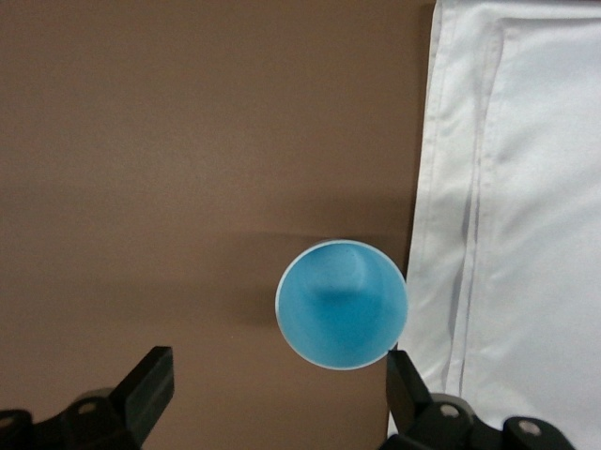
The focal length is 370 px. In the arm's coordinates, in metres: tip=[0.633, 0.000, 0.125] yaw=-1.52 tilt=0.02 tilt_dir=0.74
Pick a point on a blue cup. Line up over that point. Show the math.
Blue cup: at (341, 297)
Spot straight below the gripper: (287, 328)
Offset right in the image ≈ 0.038 m
Offset up in the image ≈ -0.002 m
Image right, in the arm's axes = (cos(yaw), sin(yaw)) = (cos(-1.52), sin(-1.52)) = (0.051, -0.999)
Image up, in the arm's axes = (-sin(yaw), cos(yaw)) = (0.999, 0.051)
Move = offset right · image right + offset up · image up = 0.038 · (0.051, -0.999) + (-0.002) · (0.999, 0.051) = (0.000, -0.038) m
New position = tip + move = (0.633, 0.000) + (0.000, -0.038) = (0.633, -0.038) m
Distance to move = √(0.000² + (-0.038)²) = 0.038 m
Lined up before the move (within 0.02 m)? 0.038 ≥ 0.02, so no
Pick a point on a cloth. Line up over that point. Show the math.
Cloth: at (501, 335)
Spot straight below the gripper: (287, 328)
Offset right in the image ≈ 0.166 m
Offset up in the image ≈ -0.035 m
Image right, in the arm's axes = (cos(yaw), sin(yaw)) = (cos(-1.52), sin(-1.52)) = (0.051, -0.999)
Image up, in the arm's axes = (-sin(yaw), cos(yaw)) = (0.999, 0.051)
Move = offset right · image right + offset up · image up = 0.166 · (0.051, -0.999) + (-0.035) · (0.999, 0.051) = (-0.026, -0.168) m
New position = tip + move = (0.633, 0.000) + (-0.026, -0.168) = (0.607, -0.168) m
Distance to move = √((-0.026)² + (-0.168)²) = 0.170 m
Lined up before the move (within 0.02 m)? 0.170 ≥ 0.02, so no
